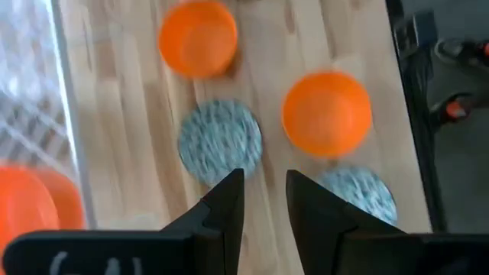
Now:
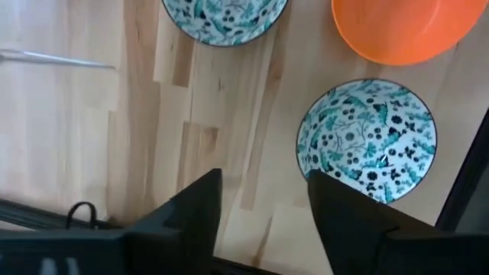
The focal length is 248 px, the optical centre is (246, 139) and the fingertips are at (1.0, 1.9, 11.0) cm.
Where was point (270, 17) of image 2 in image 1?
[254, 154]
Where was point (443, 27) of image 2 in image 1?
[358, 123]
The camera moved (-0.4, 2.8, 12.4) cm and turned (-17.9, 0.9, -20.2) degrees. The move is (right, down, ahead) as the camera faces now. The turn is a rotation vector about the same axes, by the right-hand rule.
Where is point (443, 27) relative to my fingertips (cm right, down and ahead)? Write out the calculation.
Match in image 1: (358, 123)
Lens distortion: small
Without the rotation = (358, 123) rotated by (17.9, -0.9, 20.2) degrees = (371, 85)
Shift in x = 371 - 443 = -72 px
Pixels from centre = 371 - 246 = 125 px
Depth = (focal length * move right - pixels from centre * move ahead) / shift = (248 * (-0.4) - 125 * 12.4) / (-72) = (-99.2 - 1550) / (-72) = -1649.2 / (-72) = 22.9 cm
Right of the camera ≈ 18.4 cm
Down from the camera ≈ -10.5 cm
From the fingertips = (right, down, depth) - fingertips = (18.4, -10.5, 22.9) - (1.0, 1.9, 11.0) = (17.4, -12.4, 11.9) cm
Would the fingertips close on that exact spot? no
